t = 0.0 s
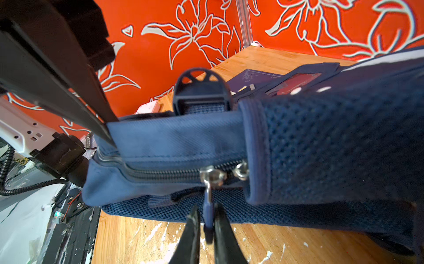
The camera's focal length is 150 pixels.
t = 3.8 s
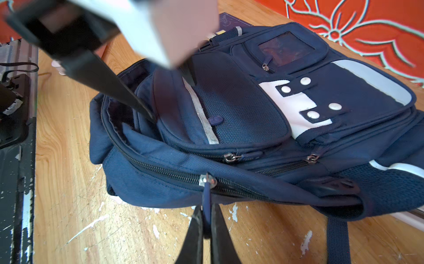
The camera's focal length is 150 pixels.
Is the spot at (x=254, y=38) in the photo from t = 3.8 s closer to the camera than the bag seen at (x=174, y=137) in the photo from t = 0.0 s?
No.

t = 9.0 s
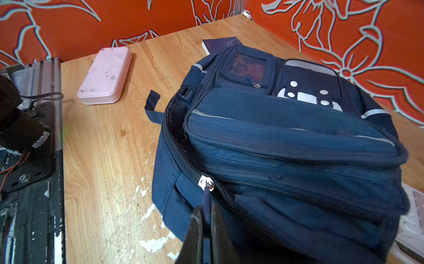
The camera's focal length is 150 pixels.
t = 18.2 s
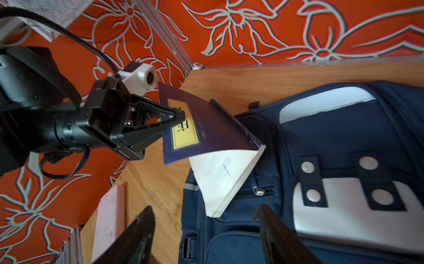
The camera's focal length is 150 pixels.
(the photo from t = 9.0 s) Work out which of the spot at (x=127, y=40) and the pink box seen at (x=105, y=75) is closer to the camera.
The pink box seen at (x=105, y=75).

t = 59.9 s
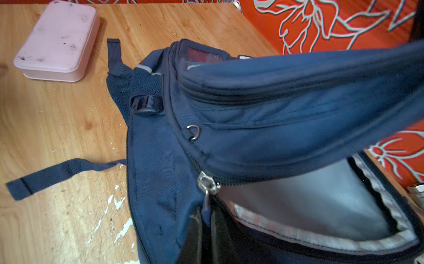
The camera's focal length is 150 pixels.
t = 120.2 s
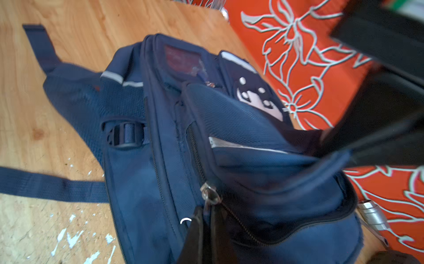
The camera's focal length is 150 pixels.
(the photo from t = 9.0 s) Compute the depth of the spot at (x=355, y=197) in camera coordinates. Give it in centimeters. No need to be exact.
16 centimetres.

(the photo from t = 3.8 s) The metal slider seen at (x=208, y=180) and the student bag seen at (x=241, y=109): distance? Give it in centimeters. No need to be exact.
11 centimetres.

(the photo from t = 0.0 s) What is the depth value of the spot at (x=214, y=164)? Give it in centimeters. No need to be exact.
8 centimetres.

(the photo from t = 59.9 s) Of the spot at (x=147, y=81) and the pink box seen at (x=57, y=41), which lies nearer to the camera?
The spot at (x=147, y=81).

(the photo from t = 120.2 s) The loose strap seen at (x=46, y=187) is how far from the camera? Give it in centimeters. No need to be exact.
18 centimetres.

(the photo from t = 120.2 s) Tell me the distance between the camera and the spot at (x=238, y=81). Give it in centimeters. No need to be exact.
25 centimetres.

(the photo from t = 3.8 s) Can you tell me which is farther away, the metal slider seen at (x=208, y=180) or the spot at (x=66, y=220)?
The spot at (x=66, y=220).

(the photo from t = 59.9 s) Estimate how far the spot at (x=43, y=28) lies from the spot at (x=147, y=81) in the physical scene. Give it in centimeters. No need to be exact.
25 centimetres.

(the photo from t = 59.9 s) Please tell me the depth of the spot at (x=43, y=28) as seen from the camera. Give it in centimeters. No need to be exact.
29 centimetres.

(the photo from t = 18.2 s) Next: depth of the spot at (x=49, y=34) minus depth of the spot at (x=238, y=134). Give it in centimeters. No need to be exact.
13 centimetres.

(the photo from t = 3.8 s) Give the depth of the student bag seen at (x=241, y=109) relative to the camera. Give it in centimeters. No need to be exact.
18 centimetres.

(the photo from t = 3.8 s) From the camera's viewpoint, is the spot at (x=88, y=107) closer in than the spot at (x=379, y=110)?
No.

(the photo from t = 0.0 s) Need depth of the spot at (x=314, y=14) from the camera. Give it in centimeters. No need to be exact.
44 centimetres.

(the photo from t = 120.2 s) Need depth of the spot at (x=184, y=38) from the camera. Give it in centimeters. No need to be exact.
43 centimetres.

